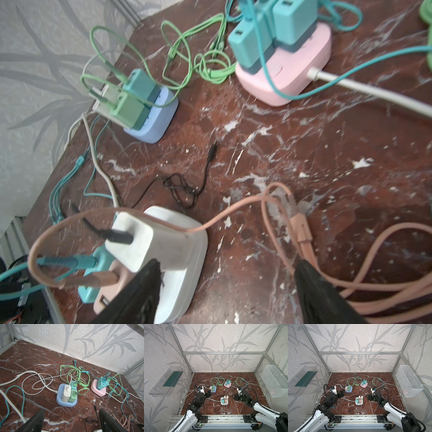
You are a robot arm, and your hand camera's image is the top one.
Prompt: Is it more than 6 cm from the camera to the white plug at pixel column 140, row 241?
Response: yes

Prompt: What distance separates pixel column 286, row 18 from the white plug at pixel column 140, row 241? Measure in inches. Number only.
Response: 9.1

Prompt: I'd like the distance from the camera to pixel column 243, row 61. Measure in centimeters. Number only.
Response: 21.8

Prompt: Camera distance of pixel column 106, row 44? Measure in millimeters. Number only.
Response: 675

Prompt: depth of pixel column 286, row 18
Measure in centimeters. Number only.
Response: 17.6

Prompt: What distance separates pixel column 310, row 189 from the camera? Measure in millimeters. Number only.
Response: 174

